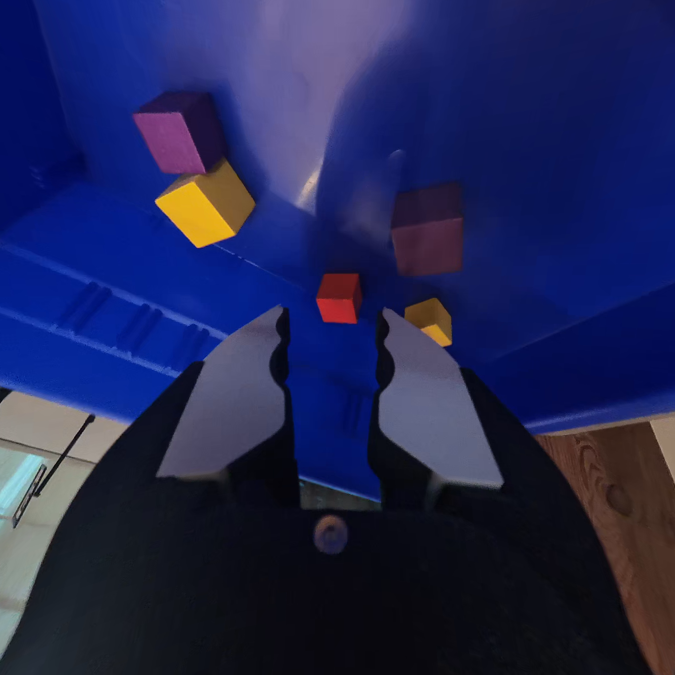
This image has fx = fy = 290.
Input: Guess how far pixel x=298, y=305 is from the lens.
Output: Depth: 6.9 in.
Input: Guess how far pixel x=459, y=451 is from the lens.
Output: Depth: 2.7 in.
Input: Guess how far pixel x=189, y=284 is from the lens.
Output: Depth: 6.0 in.
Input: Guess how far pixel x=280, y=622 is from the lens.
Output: Depth: 1.6 in.
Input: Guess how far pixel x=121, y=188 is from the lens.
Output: Depth: 5.8 in.
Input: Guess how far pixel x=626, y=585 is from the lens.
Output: Depth: 11.4 in.
